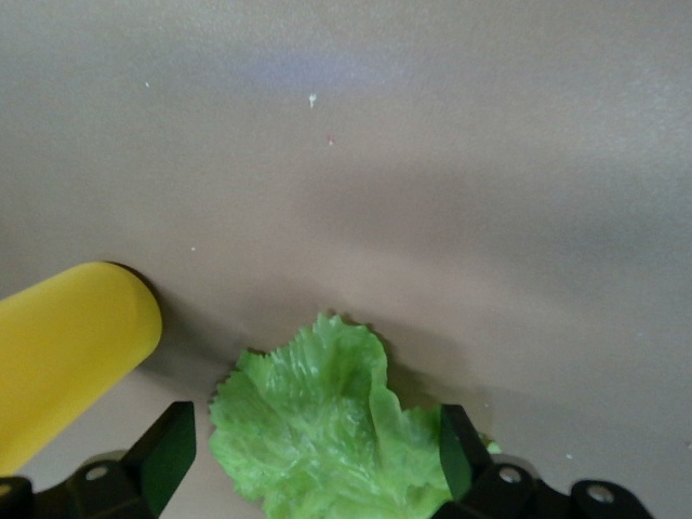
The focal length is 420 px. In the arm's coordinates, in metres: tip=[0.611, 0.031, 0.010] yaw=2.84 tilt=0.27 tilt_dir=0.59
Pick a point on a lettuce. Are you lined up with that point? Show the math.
Lettuce: at (324, 433)
Spot straight below the gripper: (321, 413)
Gap right in the picture ~ 0.003 m
Gap up in the picture ~ -0.003 m
Picture right, in the arm's axes = (cos(yaw), sin(yaw)) = (cos(2.84), sin(2.84)) = (-0.955, 0.297)
Picture up, in the arm's axes = (-sin(yaw), cos(yaw)) = (-0.297, -0.955)
Move = gap right * picture right + gap up * picture up = 0.003 * (-0.955, 0.297) + (-0.003) * (-0.297, -0.955) = (-0.002, 0.004) m
Target = tip + move = (0.611, 0.031) + (-0.002, 0.004) = (0.609, 0.035) m
Distance to move = sqrt((-0.002)**2 + 0.004**2) = 0.004 m
Lined up (within 0.02 m)? 0.004 < 0.02, so yes
